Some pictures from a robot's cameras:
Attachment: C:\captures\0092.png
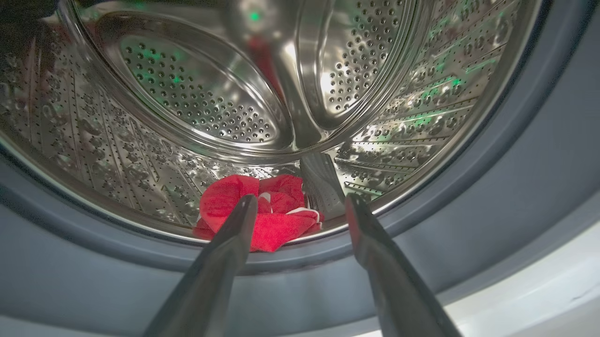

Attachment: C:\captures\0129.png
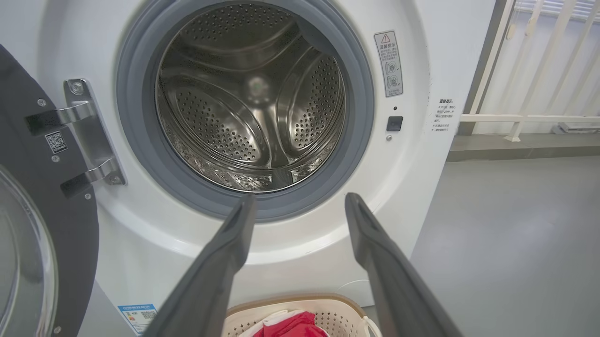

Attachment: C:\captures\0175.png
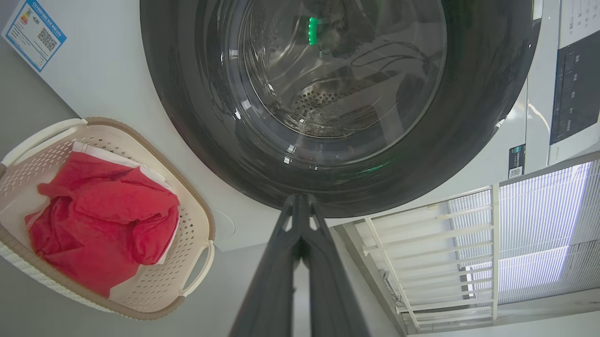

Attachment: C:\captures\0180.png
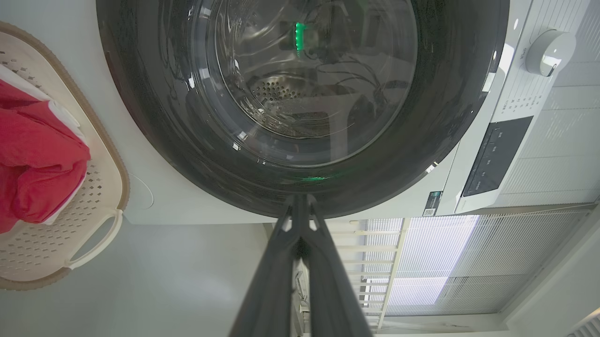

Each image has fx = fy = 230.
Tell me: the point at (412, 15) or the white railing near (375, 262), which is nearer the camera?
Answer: The point at (412, 15)
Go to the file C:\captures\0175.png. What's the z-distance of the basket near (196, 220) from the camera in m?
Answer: 0.480 meters
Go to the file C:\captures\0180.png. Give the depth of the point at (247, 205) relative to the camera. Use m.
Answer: 0.406 meters
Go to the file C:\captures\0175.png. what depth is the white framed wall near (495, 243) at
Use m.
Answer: 1.627 meters
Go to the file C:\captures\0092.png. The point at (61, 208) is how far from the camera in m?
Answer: 0.172 meters
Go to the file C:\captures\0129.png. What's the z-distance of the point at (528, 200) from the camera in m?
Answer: 1.002 meters
